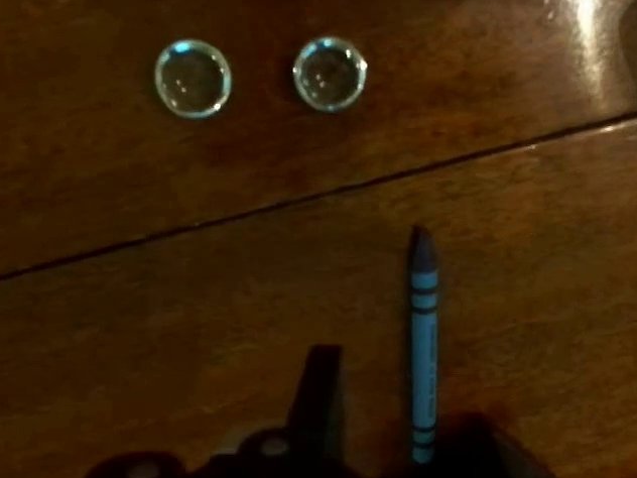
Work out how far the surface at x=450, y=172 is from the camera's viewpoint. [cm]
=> ~20.6 cm.
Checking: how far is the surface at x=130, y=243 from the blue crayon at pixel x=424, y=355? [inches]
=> ~3.6 in.
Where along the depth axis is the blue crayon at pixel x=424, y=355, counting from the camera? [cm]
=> ~22.0 cm.
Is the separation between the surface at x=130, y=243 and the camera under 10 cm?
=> No.
